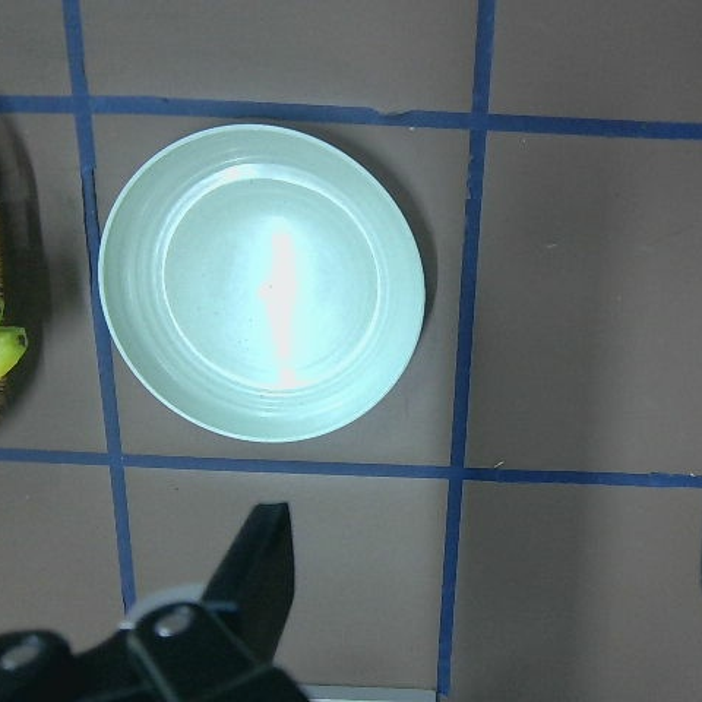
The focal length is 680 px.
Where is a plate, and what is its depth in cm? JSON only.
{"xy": [262, 271], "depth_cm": 43.6}
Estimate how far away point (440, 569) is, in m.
0.51
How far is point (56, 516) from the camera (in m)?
0.49
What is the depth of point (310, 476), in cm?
48.5
